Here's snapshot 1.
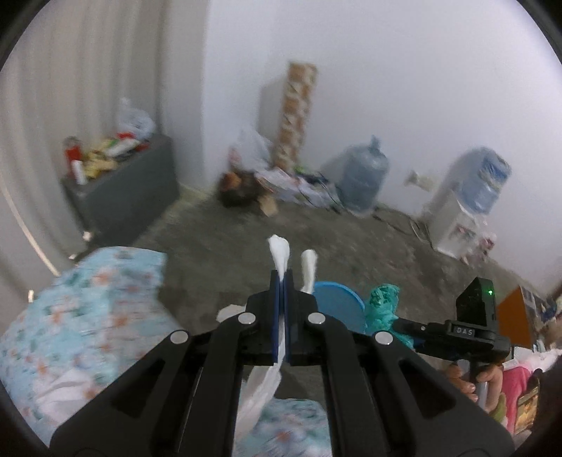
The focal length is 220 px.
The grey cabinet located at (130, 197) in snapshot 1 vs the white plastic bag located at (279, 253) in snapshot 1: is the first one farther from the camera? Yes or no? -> yes
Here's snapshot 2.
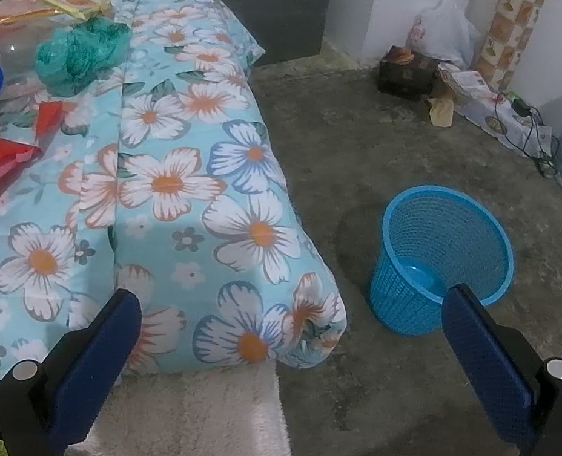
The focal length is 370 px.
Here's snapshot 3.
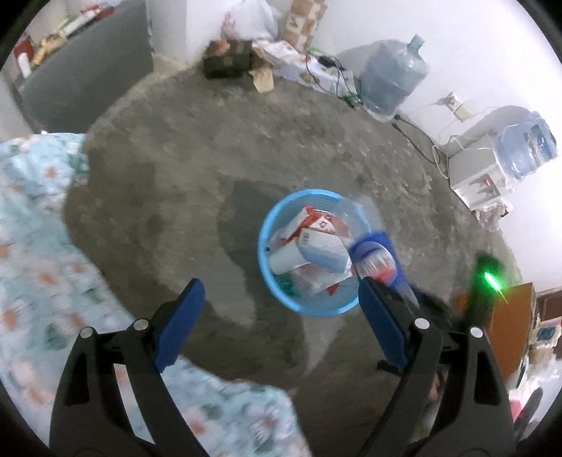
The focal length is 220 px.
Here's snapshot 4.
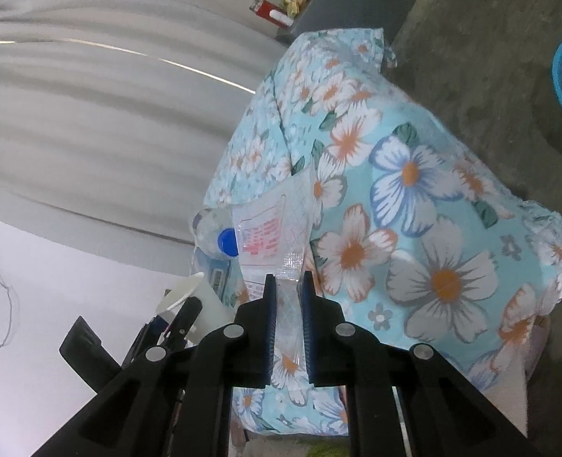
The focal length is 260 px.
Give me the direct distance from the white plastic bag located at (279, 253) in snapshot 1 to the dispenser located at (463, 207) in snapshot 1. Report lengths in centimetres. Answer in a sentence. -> The distance is about 137.1 centimeters.
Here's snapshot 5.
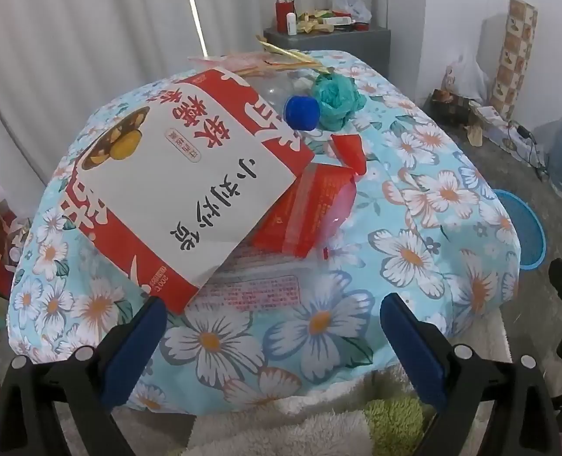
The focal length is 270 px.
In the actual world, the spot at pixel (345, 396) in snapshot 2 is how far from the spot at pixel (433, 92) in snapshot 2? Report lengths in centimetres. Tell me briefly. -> 103.2 centimeters
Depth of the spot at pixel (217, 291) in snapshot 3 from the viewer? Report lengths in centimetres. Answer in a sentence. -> It's about 53.5 centimeters away.
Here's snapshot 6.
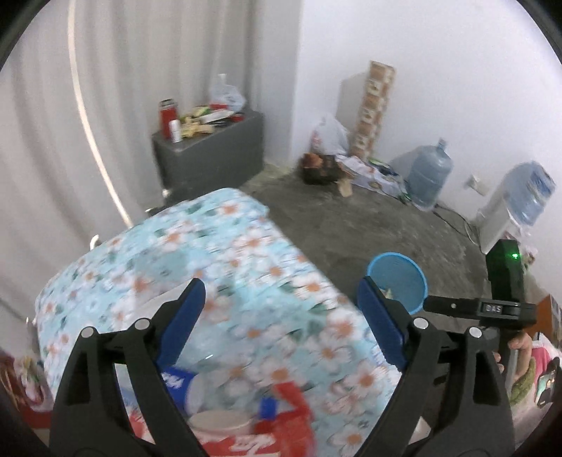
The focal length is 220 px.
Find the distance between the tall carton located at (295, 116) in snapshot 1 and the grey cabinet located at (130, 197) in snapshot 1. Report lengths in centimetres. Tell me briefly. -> About 96.1 centimeters, straight-line.
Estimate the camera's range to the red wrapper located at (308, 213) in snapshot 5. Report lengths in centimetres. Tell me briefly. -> About 19.2 centimeters.
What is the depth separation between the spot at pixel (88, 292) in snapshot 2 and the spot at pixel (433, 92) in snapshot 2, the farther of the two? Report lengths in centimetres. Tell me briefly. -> About 98.2 centimeters.
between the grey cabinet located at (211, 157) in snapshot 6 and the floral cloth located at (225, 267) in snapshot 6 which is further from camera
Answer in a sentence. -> The grey cabinet is the more distant one.
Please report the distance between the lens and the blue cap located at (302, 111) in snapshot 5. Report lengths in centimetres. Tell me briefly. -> Looks like 20.5 centimeters.
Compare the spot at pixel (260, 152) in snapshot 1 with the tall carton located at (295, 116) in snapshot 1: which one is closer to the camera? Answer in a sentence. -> The tall carton located at (295, 116) in snapshot 1 is in front.
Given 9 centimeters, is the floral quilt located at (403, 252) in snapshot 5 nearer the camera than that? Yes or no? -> no
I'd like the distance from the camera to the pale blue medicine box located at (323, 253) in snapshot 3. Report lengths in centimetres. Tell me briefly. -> 40.2 centimeters.
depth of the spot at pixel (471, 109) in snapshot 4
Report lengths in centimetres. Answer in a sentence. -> The camera is 50.2 centimeters from the spot at pixel (471, 109) in snapshot 4.
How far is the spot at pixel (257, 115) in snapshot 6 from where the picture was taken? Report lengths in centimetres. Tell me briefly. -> Roughly 105.2 centimeters.
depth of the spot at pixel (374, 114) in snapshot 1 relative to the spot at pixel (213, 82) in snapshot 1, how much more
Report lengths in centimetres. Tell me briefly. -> Around 23.3 centimeters deeper.
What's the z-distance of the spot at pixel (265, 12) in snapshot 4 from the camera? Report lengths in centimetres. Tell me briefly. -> Looks like 78.3 centimeters.
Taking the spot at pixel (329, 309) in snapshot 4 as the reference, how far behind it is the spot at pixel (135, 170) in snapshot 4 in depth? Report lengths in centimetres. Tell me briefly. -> About 114.5 centimeters further away.
